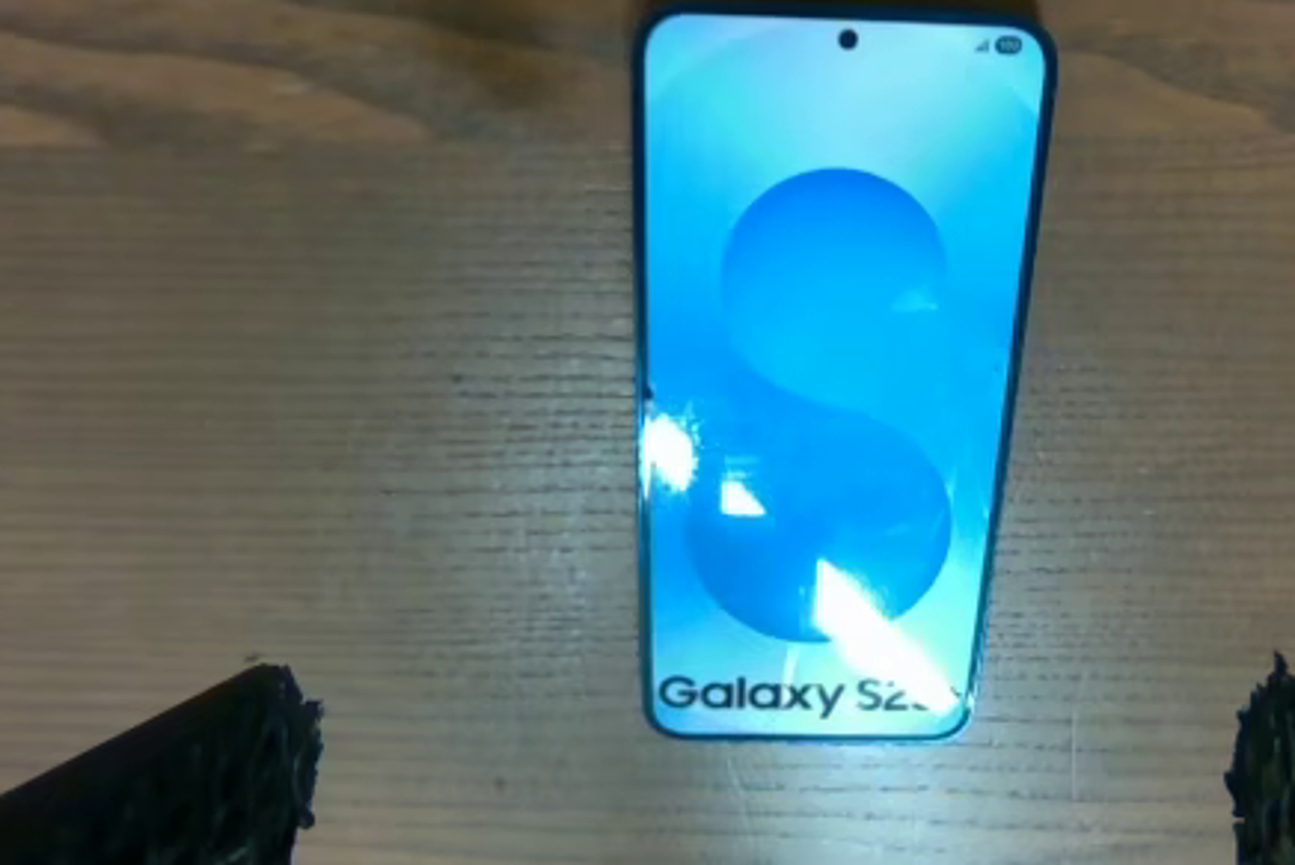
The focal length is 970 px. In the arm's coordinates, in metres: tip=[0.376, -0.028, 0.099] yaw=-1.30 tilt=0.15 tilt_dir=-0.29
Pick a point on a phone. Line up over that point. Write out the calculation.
Phone: at (845, 129)
Going straight down, the gripper lands at: (738, 389)
Error right in the picture ≈ 0.019 m
Error up in the picture ≈ 0.050 m
Picture right, in the arm's axes = (cos(yaw), sin(yaw)) = (cos(-1.30), sin(-1.30)) = (0.267, -0.964)
Picture up, in the arm's axes = (-sin(yaw), cos(yaw)) = (0.964, 0.267)
Move = error right × picture right + error up × picture up = 0.019 × (0.267, -0.964) + 0.050 × (0.964, 0.267) = (0.053, -0.005) m
Goal = tip + move = (0.376, -0.028) + (0.053, -0.005) = (0.429, -0.033) m
Distance to move = √(0.053² + (-0.005)²) = 0.053 m
Lined up before the move (within 0.02 m)? 0.053 ≥ 0.02, so no
